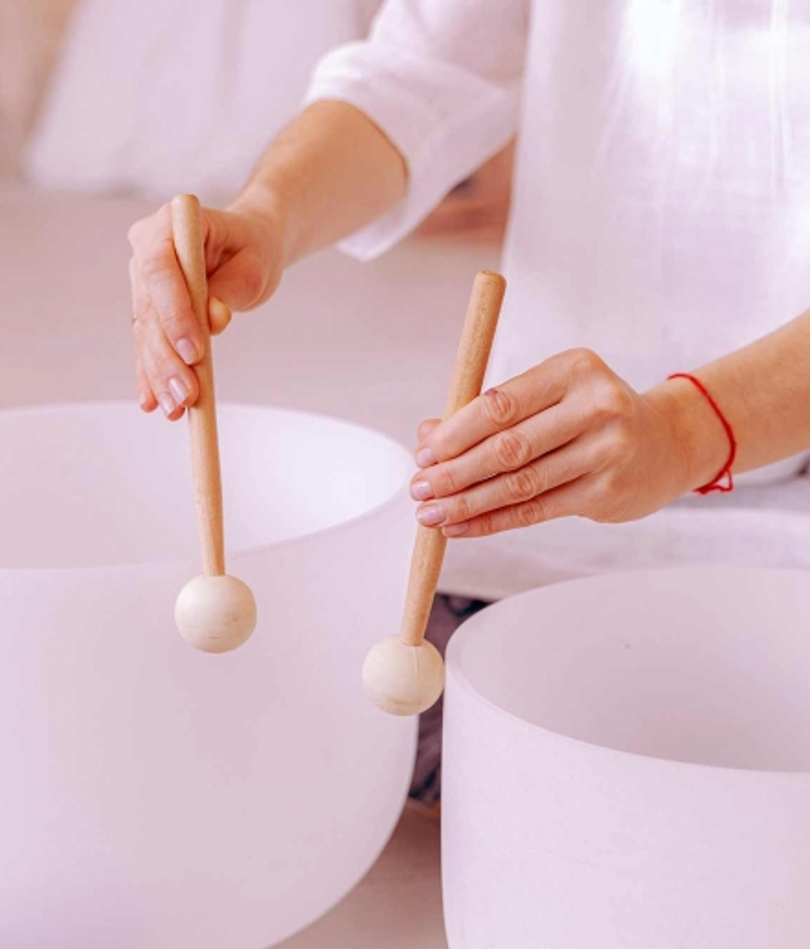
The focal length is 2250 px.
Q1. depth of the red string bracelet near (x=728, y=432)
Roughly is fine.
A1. approx. 1159 millimeters

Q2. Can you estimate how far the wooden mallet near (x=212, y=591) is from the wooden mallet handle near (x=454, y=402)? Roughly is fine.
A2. approx. 142 millimeters

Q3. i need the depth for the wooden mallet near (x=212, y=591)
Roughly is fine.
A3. approx. 1037 millimeters

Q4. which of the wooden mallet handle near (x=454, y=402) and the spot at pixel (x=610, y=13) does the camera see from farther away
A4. the spot at pixel (x=610, y=13)

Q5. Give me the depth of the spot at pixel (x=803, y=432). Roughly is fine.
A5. approx. 1200 millimeters

